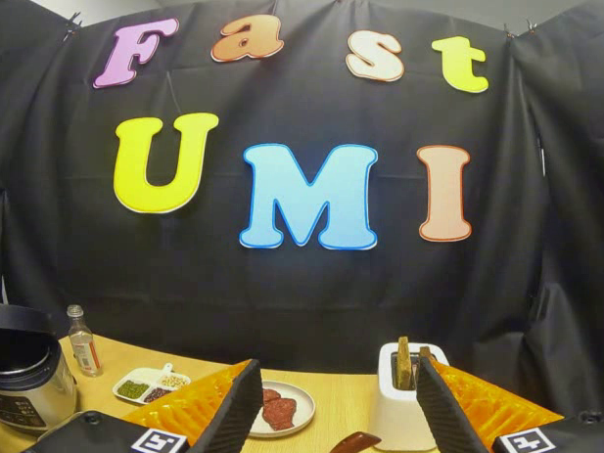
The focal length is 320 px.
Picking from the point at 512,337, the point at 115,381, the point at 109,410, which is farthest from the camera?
the point at 512,337

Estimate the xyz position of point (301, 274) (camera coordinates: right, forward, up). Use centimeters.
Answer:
(-0.4, 78.5, -13.7)

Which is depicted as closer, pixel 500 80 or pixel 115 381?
pixel 115 381

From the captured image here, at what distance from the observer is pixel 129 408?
1.507 ft

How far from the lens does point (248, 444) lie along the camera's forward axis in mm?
407

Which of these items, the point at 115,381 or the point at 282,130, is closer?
the point at 115,381

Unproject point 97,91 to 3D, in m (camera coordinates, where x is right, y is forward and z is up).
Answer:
(-0.681, 0.761, 0.491)

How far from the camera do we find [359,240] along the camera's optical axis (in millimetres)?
781

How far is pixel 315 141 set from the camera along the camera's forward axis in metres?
0.791

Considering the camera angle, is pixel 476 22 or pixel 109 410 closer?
pixel 109 410

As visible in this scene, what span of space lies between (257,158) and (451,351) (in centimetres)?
83.2

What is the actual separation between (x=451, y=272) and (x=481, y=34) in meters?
1.006

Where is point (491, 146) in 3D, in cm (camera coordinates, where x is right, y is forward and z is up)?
(56.4, 79.3, 28.3)

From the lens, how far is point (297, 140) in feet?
2.597

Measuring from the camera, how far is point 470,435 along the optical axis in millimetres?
64

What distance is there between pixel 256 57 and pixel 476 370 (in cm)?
124.9

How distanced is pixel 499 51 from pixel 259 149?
3.199ft

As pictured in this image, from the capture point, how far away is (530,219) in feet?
2.458

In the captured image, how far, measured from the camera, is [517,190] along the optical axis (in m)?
0.765

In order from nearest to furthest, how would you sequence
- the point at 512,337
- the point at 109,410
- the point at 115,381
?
the point at 109,410, the point at 115,381, the point at 512,337

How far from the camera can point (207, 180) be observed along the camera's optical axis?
791 mm

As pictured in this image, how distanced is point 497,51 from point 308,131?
82.8 cm

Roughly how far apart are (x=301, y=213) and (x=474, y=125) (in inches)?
23.58
